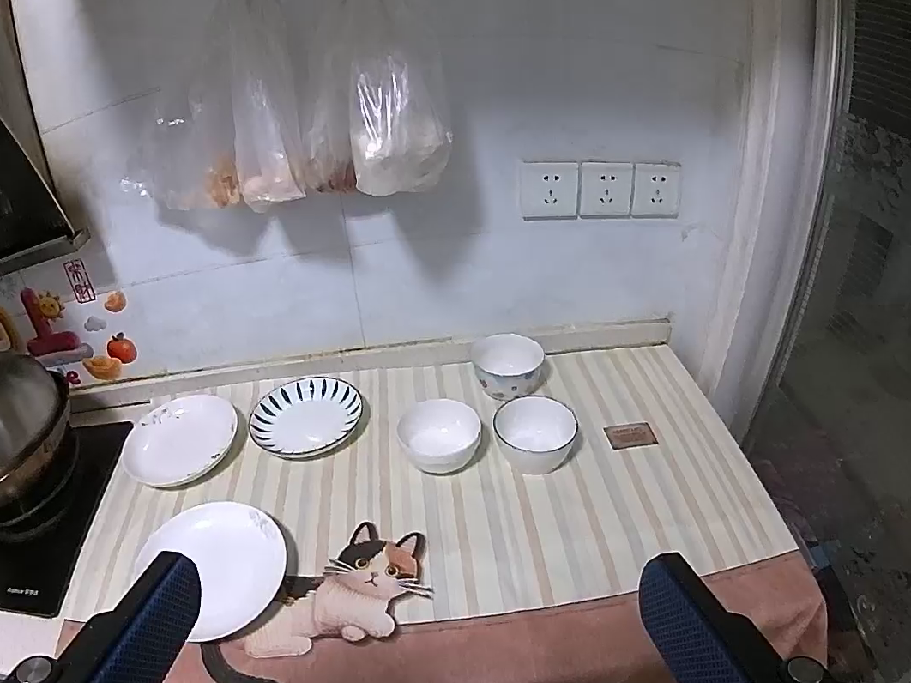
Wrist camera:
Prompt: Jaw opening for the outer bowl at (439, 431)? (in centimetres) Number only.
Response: 11.8

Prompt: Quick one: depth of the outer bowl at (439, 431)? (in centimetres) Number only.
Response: 78.7

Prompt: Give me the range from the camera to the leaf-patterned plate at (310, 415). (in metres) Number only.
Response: 0.844

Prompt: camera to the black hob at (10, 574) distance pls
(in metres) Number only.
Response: 0.604

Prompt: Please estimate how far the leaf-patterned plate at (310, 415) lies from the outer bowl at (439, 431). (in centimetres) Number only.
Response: 21.4

